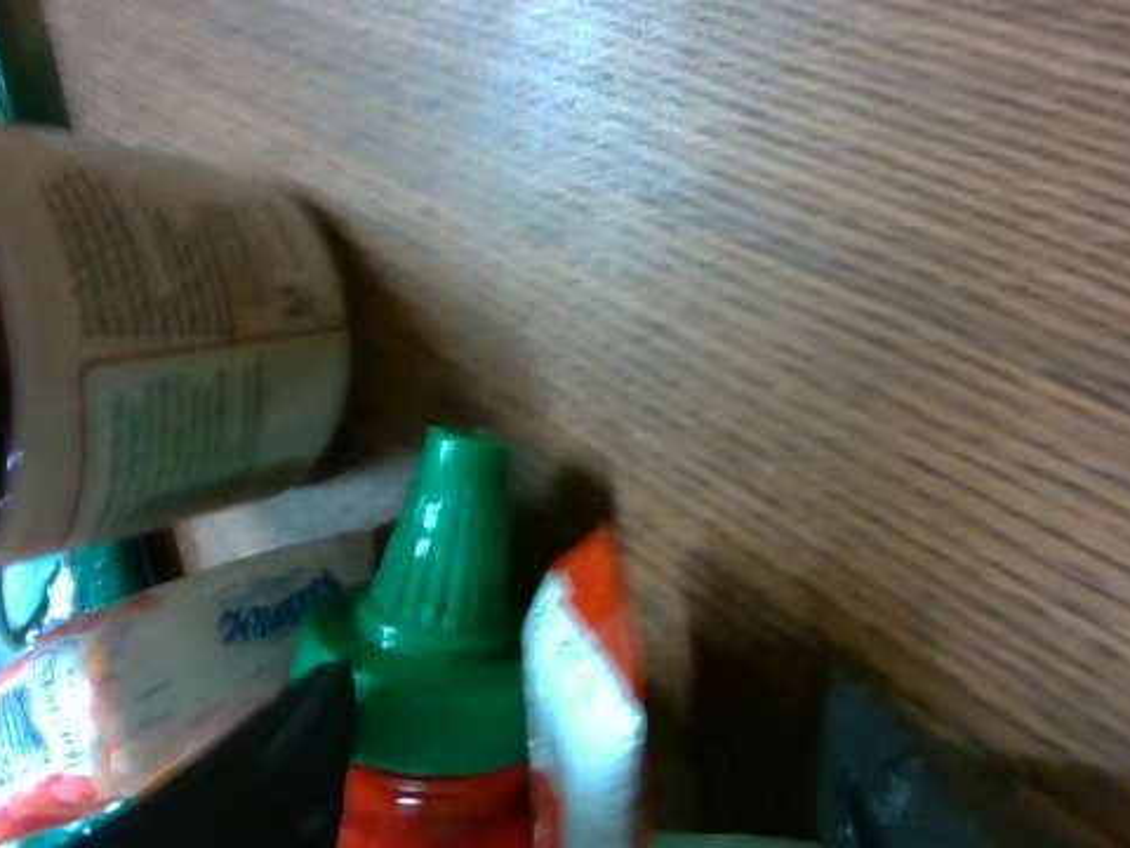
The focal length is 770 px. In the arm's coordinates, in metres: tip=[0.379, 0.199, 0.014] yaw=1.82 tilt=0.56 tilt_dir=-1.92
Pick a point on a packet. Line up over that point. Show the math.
Packet: at (582, 658)
Going straight down, the gripper lands at: (582, 702)
Error right in the image: about 0.005 m
Error up in the image: about 0.011 m
Image right, in the arm's axes = (cos(yaw), sin(yaw)) = (cos(1.82), sin(1.82)) = (-0.247, 0.969)
Image up, in the arm's axes = (-sin(yaw), cos(yaw)) = (-0.969, -0.247)
Move = error right * image right + error up * image up = 0.005 * (-0.247, 0.969) + 0.011 * (-0.969, -0.247) = (-0.012, 0.002) m
New position = tip + move = (0.379, 0.199) + (-0.012, 0.002) = (0.367, 0.201) m
Length of the move = sqrt((-0.012)^2 + 0.002^2) = 0.012 m
Lined up before moving (within 0.02 m)? 0.012 < 0.02, so yes
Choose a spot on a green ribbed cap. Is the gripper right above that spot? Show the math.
Green ribbed cap: at (420, 634)
Going straight down, the gripper lands at: (582, 702)
Error right in the image: about -0.020 m
Error up in the image: about 0.007 m
Image right, in the arm's axes = (cos(yaw), sin(yaw)) = (cos(1.82), sin(1.82)) = (-0.247, 0.969)
Image up, in the arm's axes = (-sin(yaw), cos(yaw)) = (-0.969, -0.247)
Move = error right * image right + error up * image up = -0.020 * (-0.247, 0.969) + 0.007 * (-0.969, -0.247) = (-0.002, -0.021) m
New position = tip + move = (0.379, 0.199) + (-0.002, -0.021) = (0.377, 0.178) m
Length of the move = sqrt((-0.002)^2 + (-0.021)^2) = 0.021 m
Lined up (within 0.02 m)? 0.021 >= 0.02, so no
